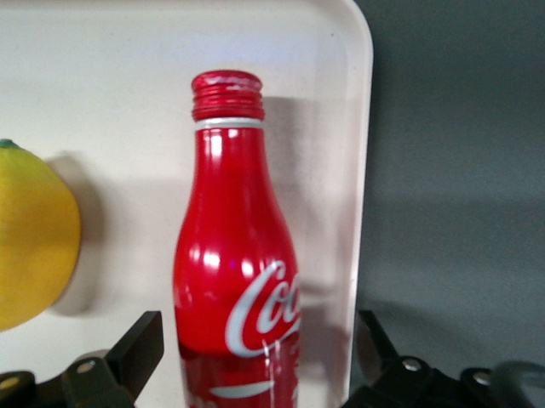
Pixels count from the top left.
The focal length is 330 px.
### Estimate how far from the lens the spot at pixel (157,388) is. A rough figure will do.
18 centimeters

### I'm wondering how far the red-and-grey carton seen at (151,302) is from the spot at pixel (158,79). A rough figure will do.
I don't see any red-and-grey carton in this image.

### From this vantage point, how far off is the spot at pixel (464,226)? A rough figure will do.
16 centimeters

